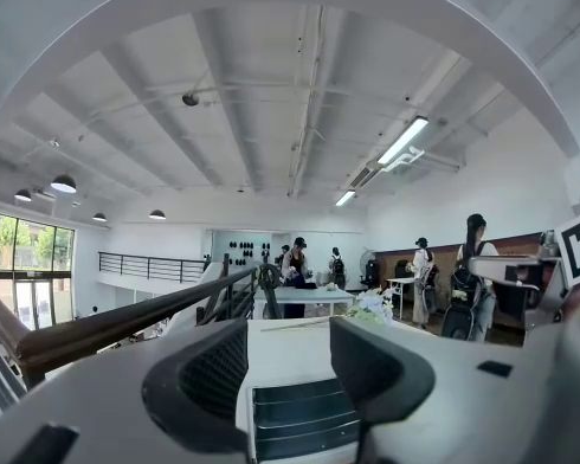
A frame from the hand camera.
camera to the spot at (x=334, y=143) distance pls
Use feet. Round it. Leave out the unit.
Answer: 11
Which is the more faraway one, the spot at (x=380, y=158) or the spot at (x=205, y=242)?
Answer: spot at (x=205, y=242)
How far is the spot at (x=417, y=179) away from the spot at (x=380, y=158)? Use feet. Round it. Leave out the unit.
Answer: 6
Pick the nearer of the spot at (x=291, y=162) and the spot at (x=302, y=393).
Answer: spot at (x=302, y=393)
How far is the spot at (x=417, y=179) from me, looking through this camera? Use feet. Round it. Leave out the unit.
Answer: 12
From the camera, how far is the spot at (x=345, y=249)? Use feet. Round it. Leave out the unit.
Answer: 20
